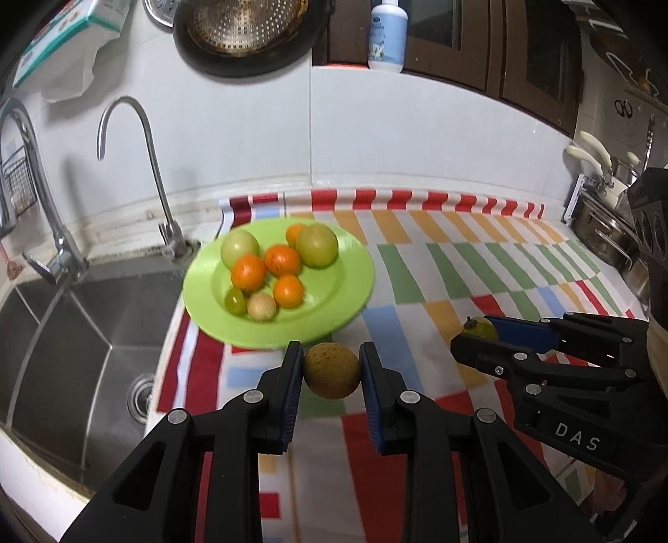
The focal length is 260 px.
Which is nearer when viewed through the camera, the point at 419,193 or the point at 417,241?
the point at 417,241

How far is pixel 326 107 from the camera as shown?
0.329m

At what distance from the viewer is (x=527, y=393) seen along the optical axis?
7.3 cm

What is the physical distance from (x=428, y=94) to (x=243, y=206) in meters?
0.370

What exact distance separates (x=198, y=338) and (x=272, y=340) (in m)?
0.084

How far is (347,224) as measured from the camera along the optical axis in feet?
1.303

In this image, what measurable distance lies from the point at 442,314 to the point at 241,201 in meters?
0.343

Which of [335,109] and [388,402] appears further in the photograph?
[335,109]

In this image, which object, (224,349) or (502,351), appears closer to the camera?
(502,351)

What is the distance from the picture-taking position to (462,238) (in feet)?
1.256

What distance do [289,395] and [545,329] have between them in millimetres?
146

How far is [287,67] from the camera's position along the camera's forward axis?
0.899 feet

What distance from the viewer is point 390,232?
0.383 metres

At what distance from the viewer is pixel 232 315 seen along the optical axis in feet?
0.796

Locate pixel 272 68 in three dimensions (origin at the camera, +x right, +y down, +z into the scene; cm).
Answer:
(-8.4, -30.9, 26.5)

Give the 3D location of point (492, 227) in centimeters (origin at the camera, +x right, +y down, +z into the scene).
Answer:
(31.3, -10.9, 42.1)

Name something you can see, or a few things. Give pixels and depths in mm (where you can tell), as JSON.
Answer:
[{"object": "green plate", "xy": [355, 267], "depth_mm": 295}, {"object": "small brown round fruit", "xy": [331, 370], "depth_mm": 102}, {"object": "sink", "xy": [75, 334]}]

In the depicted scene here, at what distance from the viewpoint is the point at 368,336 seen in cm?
24.0
